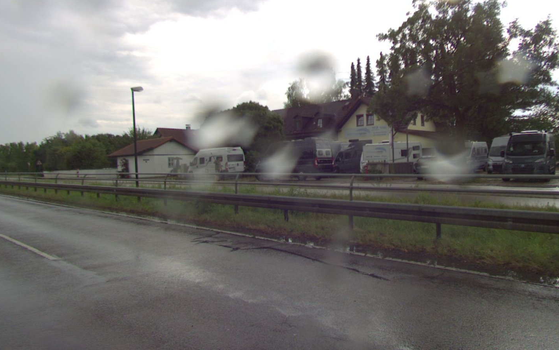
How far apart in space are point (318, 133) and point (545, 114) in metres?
36.0

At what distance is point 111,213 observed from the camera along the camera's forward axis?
1386cm

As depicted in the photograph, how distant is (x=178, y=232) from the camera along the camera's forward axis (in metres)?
12.6

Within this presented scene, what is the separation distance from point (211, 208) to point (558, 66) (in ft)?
65.7

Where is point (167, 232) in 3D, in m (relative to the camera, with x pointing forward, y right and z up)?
(12.95, -3.61, -1.78)

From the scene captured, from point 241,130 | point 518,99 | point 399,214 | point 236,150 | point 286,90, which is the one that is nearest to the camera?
point 399,214

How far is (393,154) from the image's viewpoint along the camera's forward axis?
29.1 m

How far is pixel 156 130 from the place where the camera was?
2449 inches

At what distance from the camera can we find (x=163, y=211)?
41.6 ft

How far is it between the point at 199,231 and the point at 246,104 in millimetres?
25865

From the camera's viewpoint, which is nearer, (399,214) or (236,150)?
(399,214)

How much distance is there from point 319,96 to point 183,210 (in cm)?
6183

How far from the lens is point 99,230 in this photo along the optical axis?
9934mm

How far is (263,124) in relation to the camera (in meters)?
36.1

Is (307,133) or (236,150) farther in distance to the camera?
(307,133)

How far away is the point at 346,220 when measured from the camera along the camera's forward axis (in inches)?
382

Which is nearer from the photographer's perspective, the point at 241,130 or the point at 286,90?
the point at 241,130

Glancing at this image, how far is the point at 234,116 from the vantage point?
118ft

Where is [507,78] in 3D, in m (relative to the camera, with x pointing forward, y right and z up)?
(16.49, 10.04, 4.11)

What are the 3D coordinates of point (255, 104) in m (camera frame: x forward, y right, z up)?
(37.58, -2.22, 6.54)

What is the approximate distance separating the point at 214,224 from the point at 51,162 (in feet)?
184

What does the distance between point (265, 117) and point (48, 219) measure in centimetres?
2568

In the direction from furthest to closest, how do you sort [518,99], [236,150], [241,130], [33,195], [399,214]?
[241,130], [236,150], [33,195], [518,99], [399,214]
